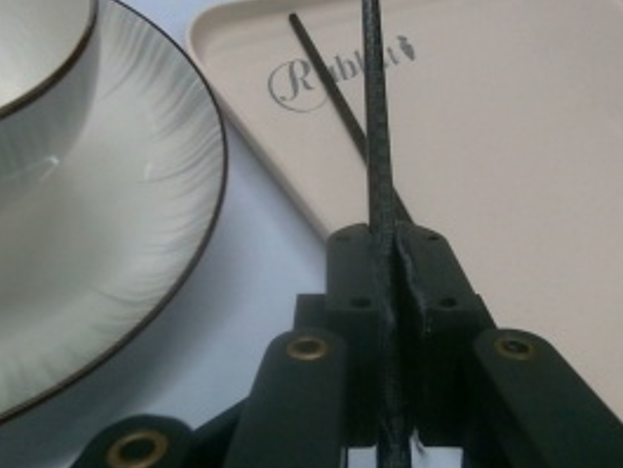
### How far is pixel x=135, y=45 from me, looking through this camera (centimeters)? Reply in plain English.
19.9 centimeters or so.

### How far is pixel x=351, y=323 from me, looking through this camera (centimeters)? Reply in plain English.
7.6 centimeters or so.

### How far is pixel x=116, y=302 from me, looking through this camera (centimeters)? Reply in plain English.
15.3 centimeters or so.

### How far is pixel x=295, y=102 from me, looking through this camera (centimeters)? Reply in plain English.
23.7 centimeters or so.

